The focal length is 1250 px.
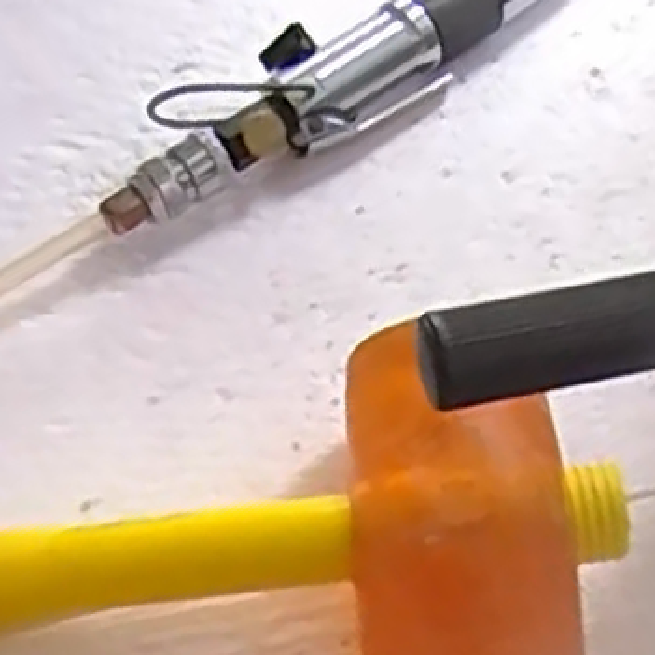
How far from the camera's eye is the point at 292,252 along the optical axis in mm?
463

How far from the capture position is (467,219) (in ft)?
1.554

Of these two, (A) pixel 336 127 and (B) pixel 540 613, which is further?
(A) pixel 336 127

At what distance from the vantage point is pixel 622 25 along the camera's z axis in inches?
20.84

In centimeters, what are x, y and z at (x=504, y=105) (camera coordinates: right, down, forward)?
(7.2, -8.9, 50.5)

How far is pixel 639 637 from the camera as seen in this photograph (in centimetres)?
39.2

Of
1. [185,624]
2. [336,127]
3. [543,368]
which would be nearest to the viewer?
[543,368]

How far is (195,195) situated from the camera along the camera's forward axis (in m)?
0.465

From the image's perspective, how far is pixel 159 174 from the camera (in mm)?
457

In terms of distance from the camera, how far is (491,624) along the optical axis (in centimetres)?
32.1

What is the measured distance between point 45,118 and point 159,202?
0.070 metres

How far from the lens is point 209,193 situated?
0.468 metres

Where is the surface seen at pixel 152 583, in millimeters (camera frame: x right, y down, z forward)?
(-53, 77, 377)

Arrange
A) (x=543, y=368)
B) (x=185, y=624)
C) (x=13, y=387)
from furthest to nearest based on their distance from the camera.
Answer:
(x=13, y=387), (x=185, y=624), (x=543, y=368)

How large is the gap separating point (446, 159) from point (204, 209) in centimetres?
9.7

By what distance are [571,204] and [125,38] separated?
19.1 centimetres

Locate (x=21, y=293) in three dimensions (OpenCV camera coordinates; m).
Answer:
(-0.108, -0.012, 0.448)

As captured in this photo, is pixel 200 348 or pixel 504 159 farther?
pixel 504 159

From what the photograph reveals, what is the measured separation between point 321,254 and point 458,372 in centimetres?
17.2

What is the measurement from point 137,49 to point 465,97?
13.3 centimetres

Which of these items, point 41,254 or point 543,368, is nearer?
point 543,368

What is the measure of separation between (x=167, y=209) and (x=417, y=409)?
147mm

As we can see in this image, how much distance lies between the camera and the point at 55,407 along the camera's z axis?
1.418 feet
